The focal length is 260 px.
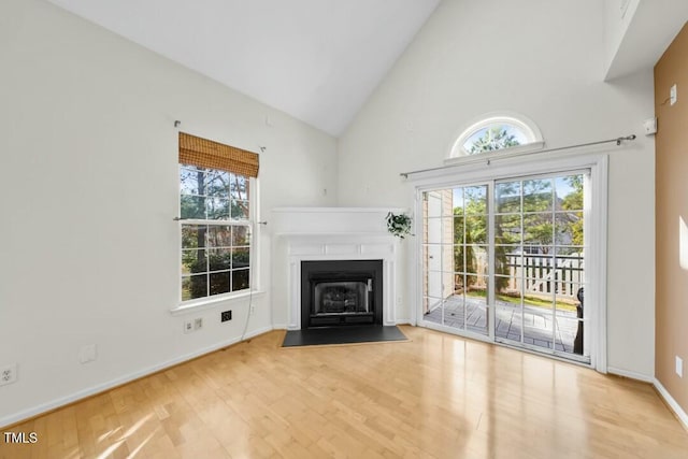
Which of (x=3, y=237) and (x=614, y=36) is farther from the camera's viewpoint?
(x=614, y=36)

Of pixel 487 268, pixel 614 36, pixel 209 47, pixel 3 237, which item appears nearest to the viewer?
pixel 3 237

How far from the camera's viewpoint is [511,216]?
2965 mm

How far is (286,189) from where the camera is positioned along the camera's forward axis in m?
3.66

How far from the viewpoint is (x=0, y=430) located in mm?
1723

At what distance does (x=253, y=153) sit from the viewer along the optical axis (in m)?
3.24

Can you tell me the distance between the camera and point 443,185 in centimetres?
336

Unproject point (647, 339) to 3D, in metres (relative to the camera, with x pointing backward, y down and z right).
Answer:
(-2.23, 0.94, 2.59)

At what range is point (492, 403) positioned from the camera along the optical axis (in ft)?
6.47

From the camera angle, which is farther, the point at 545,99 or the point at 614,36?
the point at 545,99

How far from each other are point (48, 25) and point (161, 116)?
83cm

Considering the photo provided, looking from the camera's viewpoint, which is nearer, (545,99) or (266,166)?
(545,99)

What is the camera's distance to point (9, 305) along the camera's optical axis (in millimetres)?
1770

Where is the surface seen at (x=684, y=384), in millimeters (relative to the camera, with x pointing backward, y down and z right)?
(-1797, 1063, 2337)

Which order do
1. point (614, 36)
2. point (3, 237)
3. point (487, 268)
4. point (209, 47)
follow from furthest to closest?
point (487, 268) > point (209, 47) > point (614, 36) > point (3, 237)

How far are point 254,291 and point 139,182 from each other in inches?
66.1

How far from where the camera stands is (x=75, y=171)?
2027mm

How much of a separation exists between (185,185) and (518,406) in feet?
11.7

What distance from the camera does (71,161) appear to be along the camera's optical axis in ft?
6.59

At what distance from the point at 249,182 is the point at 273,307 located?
5.47ft

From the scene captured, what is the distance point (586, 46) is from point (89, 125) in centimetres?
440

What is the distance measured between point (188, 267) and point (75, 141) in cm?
138

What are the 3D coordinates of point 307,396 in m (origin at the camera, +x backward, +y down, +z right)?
(-2.07, 1.32, -0.29)
